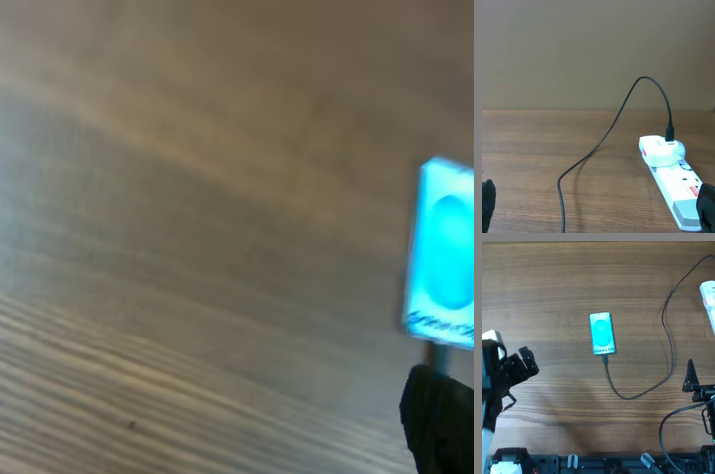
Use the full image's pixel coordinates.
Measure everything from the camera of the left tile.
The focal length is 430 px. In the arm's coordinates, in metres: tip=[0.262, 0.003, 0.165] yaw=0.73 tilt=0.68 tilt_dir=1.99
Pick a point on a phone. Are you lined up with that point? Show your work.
Phone: at (452, 254)
Spot straight below the gripper: (125, 344)
Offset right in the image ~ 0.255 m
Offset up in the image ~ 0.069 m
Image right, in the arm's axes = (cos(yaw), sin(yaw)) = (cos(0.73), sin(0.73)) = (0.745, 0.667)
Image up, in the arm's axes = (-sin(yaw), cos(yaw)) = (-0.667, 0.745)
Move = offset right * image right + offset up * image up = 0.255 * (0.745, 0.667) + 0.069 * (-0.667, 0.745) = (0.144, 0.221) m
Target = tip + move = (0.262, 0.003) + (0.144, 0.221) = (0.406, 0.224) m
Distance to move = sqrt(0.144**2 + 0.221**2) = 0.264 m
Lined up (within 0.02 m)? 0.264 >= 0.02, so no
